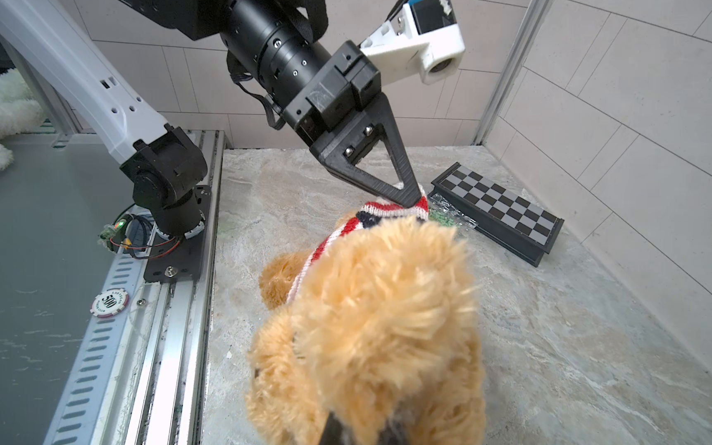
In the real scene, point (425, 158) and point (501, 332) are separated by 44.4 centimetres, point to point.
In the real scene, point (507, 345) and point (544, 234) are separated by 23.6 centimetres, point to point.
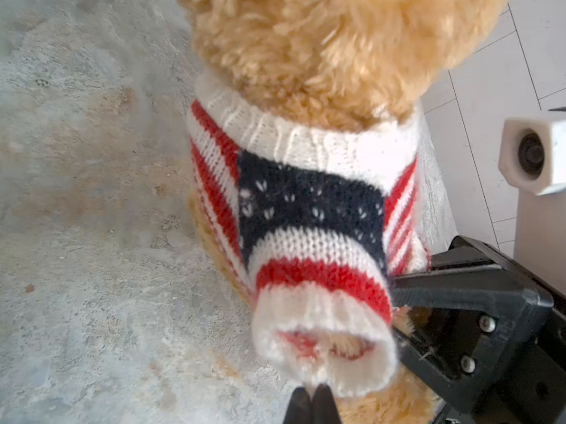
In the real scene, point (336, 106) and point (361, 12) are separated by 2.3 centimetres, point to point.
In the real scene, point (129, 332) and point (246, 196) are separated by 14.5 centimetres, point to point.
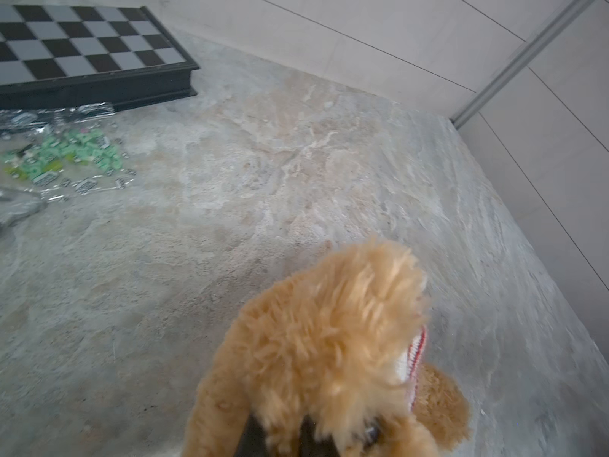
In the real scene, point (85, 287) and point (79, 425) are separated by 9.5 centimetres, point to point.
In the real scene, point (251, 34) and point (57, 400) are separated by 57.4 centimetres, point to point.
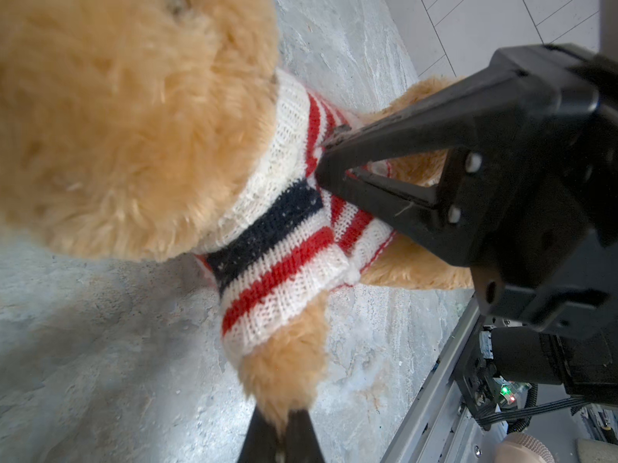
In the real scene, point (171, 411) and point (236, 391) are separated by 3.7 centimetres, point to point.
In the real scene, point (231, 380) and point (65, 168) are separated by 13.5 centimetres, point to point.
